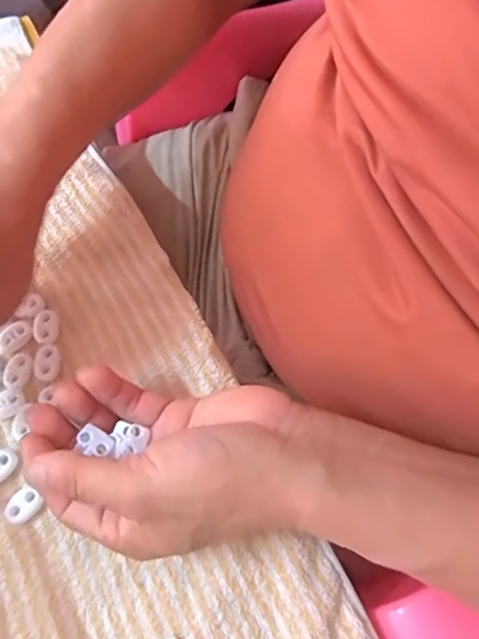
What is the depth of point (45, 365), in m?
0.327
